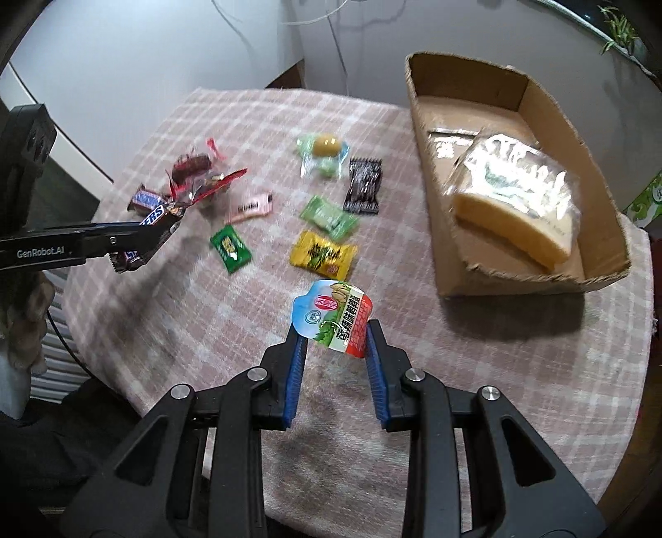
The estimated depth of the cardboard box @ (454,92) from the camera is 23 cm.
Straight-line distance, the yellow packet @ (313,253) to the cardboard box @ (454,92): 26 cm.
